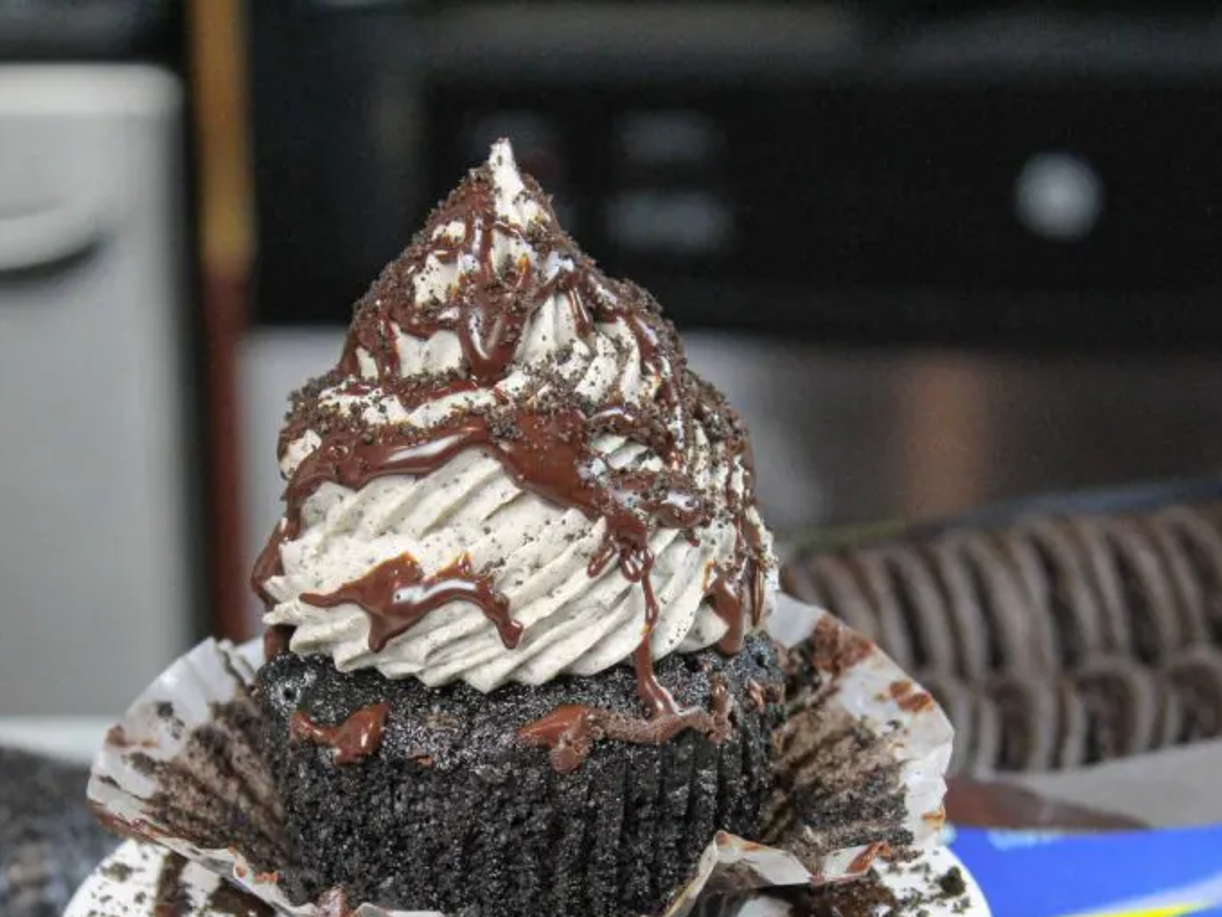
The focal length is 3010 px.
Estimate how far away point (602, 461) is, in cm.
36.7
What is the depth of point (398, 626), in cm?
36.2
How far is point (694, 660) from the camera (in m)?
0.378
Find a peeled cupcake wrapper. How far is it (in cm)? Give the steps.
Position in the image: (811, 835)
Edges: (105, 820), (944, 790)
Apparent span = √((944 - 105)² + (820 - 790)²) = 840 px
True span ≈ 11.2 cm
Distance from the camera = focal length × true span / apparent span = 3010 × 11.2 / 840 = 40.1 cm
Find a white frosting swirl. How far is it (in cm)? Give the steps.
Position in the image: (496, 500)
Edges: (500, 684), (507, 146)
Apparent span = √((507 - 500)² + (684 - 146)²) = 538 px
True span ≈ 6.6 cm
Distance from the camera = focal length × true span / apparent span = 3010 × 6.6 / 538 = 36.9 cm
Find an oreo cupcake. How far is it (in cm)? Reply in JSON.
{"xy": [518, 642], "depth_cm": 36.2}
